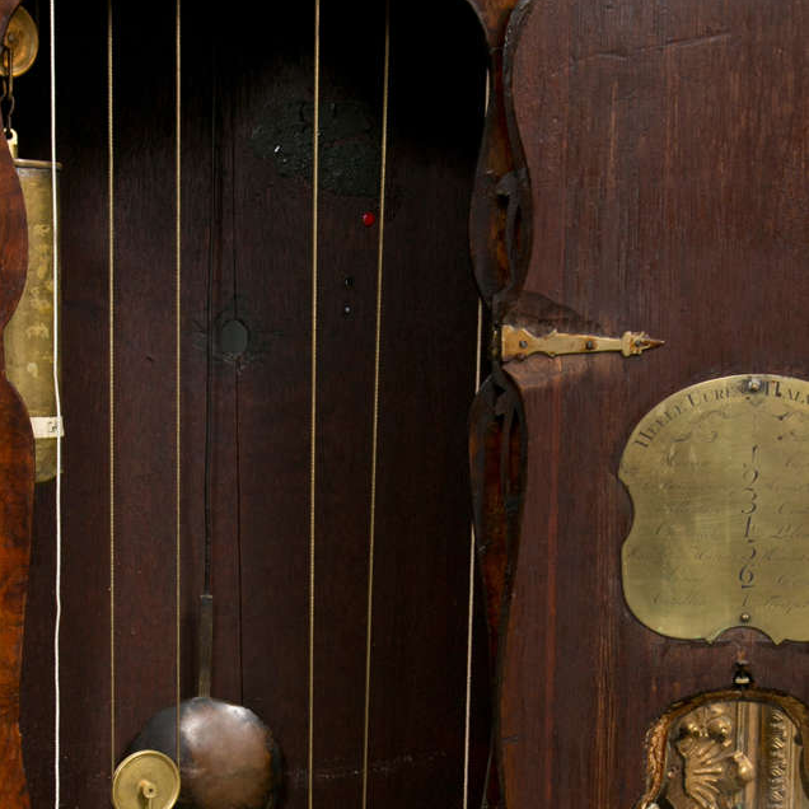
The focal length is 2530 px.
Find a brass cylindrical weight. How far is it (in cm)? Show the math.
Position in the image: (36, 313)
Endpoints: (36, 159), (38, 478)
Span in the image = sqrt((38 - 36)**2 + (478 - 159)**2) = 319 px
Physical span ~ 20.3 cm
Depth = focal length * physical span / span in the image = 2530 * 20.3 / 319 = 161.0 cm
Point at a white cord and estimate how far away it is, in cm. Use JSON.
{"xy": [55, 370], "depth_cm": 162.7}
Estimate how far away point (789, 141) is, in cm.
143.3
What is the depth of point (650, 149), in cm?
144.3
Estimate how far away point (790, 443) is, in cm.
144.3
